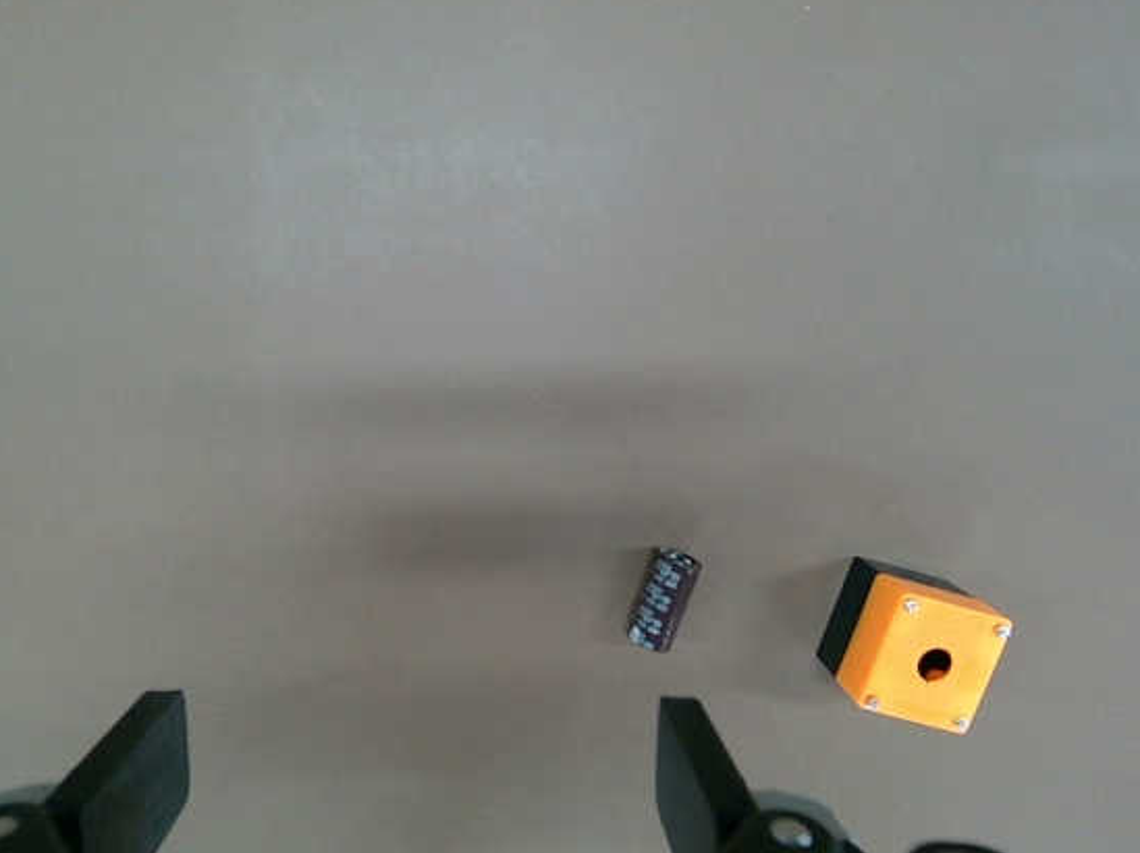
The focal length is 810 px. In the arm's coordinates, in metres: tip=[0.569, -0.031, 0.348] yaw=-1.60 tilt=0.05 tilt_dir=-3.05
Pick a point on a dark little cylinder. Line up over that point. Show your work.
Dark little cylinder: pixel (659, 598)
Going straight down, the gripper lands at: (456, 429)
Error right in the picture ≈ 0.126 m
Error up in the picture ≈ -0.105 m
Picture right, in the arm's axes = (cos(yaw), sin(yaw)) = (cos(-1.60), sin(-1.60)) = (-0.029, -1.000)
Picture up, in the arm's axes = (-sin(yaw), cos(yaw)) = (1.000, -0.029)
Move = error right × picture right + error up × picture up = 0.126 × (-0.029, -1.000) + (-0.105) × (1.000, -0.029) = (-0.109, -0.123) m
New position = tip + move = (0.569, -0.031) + (-0.109, -0.123) = (0.460, -0.154) m
Length of the move = √((-0.109)² + (-0.123)²) = 0.164 m
Lined up already (within 0.02 m)? 0.164 ≥ 0.02, so no
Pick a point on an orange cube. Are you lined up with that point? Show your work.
Orange cube: pixel (923, 642)
Going straight down, the gripper lands at: (456, 429)
Error right in the picture ≈ 0.278 m
Error up in the picture ≈ -0.122 m
Picture right, in the arm's axes = (cos(yaw), sin(yaw)) = (cos(-1.60), sin(-1.60)) = (-0.029, -1.000)
Picture up, in the arm's axes = (-sin(yaw), cos(yaw)) = (1.000, -0.029)
Move = error right × picture right + error up × picture up = 0.278 × (-0.029, -1.000) + (-0.122) × (1.000, -0.029) = (-0.130, -0.274) m
New position = tip + move = (0.569, -0.031) + (-0.130, -0.274) = (0.439, -0.305) m
Length of the move = √((-0.130)² + (-0.274)²) = 0.303 m
Lined up (within 0.02 m)? 0.303 ≥ 0.02, so no
